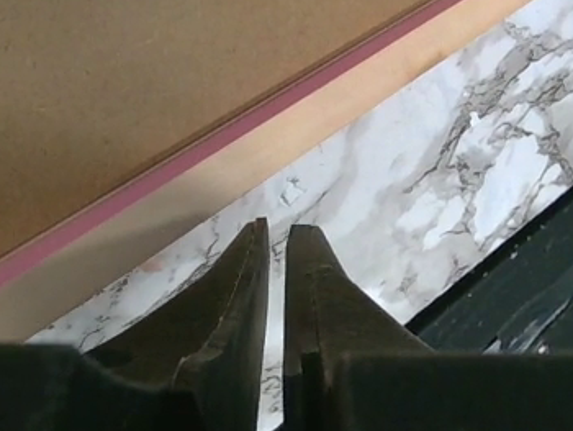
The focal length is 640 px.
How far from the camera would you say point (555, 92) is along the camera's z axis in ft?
0.940

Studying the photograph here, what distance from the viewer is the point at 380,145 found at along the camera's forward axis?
222 mm

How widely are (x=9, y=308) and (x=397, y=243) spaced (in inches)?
5.86

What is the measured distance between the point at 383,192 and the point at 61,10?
0.135 m

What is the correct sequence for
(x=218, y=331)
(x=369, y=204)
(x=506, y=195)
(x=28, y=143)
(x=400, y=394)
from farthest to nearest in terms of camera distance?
(x=506, y=195)
(x=369, y=204)
(x=28, y=143)
(x=218, y=331)
(x=400, y=394)

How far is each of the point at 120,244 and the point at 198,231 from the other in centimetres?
3.8

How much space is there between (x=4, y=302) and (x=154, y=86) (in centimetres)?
5.7

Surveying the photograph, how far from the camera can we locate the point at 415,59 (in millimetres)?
188

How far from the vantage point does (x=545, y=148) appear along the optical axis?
0.296 m

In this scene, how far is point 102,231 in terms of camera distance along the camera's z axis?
145 mm

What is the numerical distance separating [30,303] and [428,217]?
6.29 inches

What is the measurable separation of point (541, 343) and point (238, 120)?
0.867 ft

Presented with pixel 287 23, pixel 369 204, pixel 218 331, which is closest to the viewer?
pixel 218 331

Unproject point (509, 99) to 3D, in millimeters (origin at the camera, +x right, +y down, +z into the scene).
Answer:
(94, -49, 264)

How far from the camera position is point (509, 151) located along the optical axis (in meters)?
0.277

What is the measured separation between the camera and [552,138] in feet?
0.978

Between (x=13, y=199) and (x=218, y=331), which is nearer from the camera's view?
(x=218, y=331)

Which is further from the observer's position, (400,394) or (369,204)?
(369,204)

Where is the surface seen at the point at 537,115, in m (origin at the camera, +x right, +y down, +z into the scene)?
(0.114, -0.045, 0.283)

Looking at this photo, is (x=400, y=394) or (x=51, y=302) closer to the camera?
(x=400, y=394)

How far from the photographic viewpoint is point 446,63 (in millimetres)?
230

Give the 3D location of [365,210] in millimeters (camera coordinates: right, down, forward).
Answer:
(29, -2, 229)

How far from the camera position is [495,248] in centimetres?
30.6
